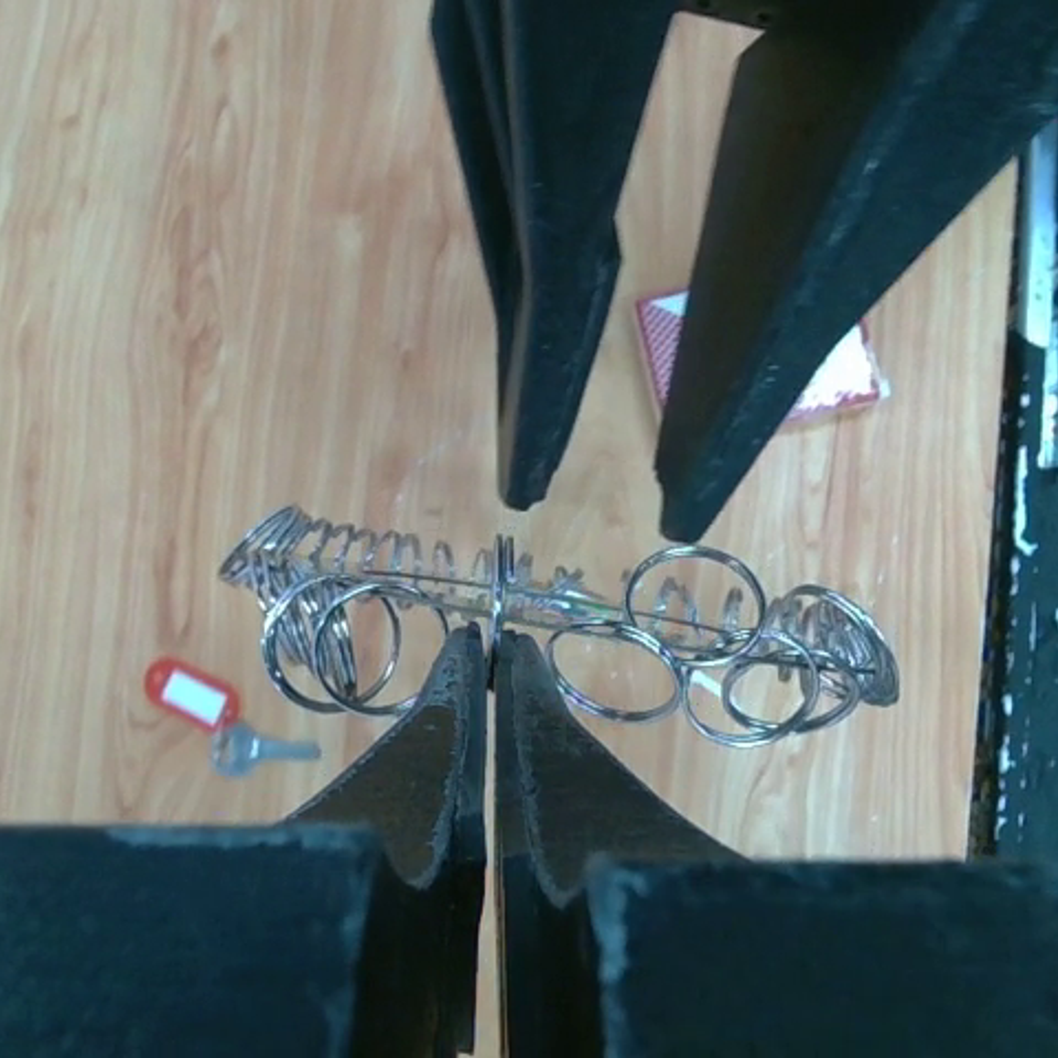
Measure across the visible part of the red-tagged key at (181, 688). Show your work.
Real span ≈ 4.9 cm
Edges: (149, 672), (240, 717)
Span in the image = √((240 - 149)² + (717 - 672)²) = 102 px
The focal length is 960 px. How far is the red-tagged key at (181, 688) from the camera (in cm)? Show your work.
Distance from the camera = focal length · real span / span in the image = 960 · 4.9 / 102 = 46.1 cm
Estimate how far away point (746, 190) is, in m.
0.133
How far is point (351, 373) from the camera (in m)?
0.443
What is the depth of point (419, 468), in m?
0.436
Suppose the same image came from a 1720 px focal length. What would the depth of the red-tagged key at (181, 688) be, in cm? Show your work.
Distance from the camera = focal length · real span / span in the image = 1720 · 4.9 / 102 = 82.6 cm
